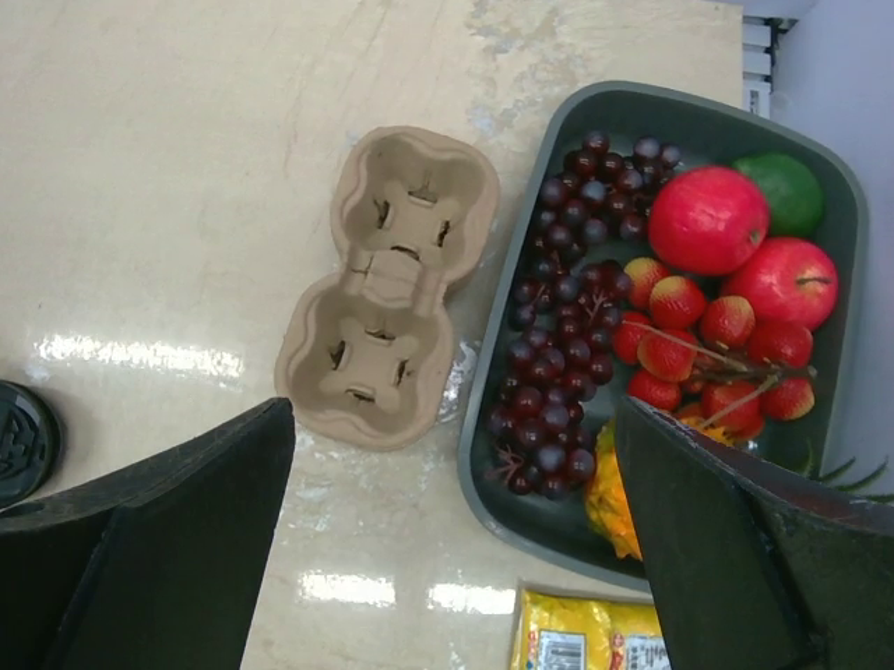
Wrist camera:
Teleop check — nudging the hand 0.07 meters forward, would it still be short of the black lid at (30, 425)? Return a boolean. true
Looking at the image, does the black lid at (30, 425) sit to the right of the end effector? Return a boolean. false
